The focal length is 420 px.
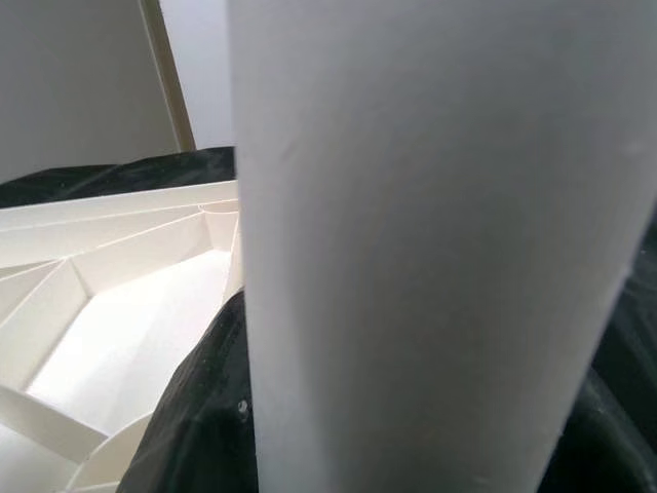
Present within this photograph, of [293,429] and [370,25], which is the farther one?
[293,429]

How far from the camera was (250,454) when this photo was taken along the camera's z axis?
0.062 metres

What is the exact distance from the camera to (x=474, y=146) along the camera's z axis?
41 millimetres

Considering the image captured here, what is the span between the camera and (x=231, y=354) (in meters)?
0.065

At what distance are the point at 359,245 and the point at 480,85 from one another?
0.020 m

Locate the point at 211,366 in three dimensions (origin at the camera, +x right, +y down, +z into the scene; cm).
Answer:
(-1.7, 1.9, 6.2)

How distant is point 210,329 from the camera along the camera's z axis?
0.068 metres

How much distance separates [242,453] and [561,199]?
54 mm

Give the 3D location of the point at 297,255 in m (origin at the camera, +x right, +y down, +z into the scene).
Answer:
(-0.004, 0.002, 0.049)

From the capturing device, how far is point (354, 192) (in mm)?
44

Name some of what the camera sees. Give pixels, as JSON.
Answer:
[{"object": "leg", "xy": [411, 248]}]

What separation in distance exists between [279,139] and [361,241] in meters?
0.014

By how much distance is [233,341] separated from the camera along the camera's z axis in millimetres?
67

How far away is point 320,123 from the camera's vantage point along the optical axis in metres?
0.042

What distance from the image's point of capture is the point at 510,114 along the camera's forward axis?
0.131 feet

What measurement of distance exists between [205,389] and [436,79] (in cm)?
5.0
